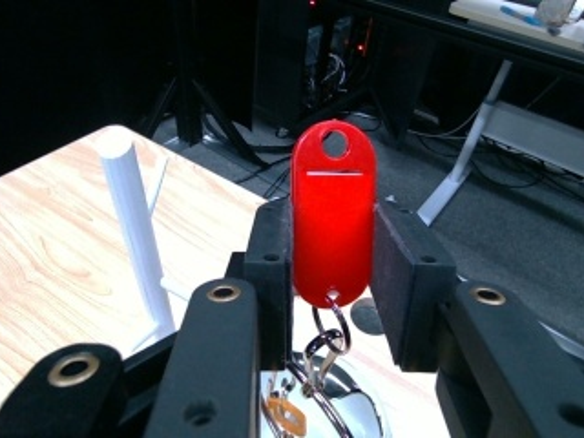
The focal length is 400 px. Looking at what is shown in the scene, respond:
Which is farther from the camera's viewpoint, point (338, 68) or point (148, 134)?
point (338, 68)

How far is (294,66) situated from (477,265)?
100.6 centimetres

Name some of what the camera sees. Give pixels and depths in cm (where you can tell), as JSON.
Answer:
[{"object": "post", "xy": [134, 238], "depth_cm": 26.9}, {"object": "tag", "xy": [333, 183], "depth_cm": 10.5}, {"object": "key ring", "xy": [327, 351]}]

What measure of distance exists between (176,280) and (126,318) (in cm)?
6.8

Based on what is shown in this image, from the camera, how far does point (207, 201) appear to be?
0.58 metres

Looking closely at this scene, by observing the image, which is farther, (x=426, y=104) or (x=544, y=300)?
(x=426, y=104)

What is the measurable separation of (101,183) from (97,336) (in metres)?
0.26

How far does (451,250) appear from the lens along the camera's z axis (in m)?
1.41

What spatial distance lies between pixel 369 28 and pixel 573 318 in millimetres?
1445

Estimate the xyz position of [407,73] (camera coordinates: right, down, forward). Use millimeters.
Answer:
(499, -624, 1691)

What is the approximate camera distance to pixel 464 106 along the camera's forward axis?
1.86 metres

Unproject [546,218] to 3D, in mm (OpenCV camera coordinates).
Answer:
(1019, -4, 1556)

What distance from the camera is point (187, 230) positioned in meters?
0.53

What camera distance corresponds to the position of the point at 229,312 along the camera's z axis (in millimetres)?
66

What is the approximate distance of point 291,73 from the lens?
1576 mm

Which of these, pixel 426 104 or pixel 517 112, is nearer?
pixel 517 112

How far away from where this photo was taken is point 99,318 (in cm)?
43.3

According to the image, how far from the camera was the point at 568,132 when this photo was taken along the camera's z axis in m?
1.33
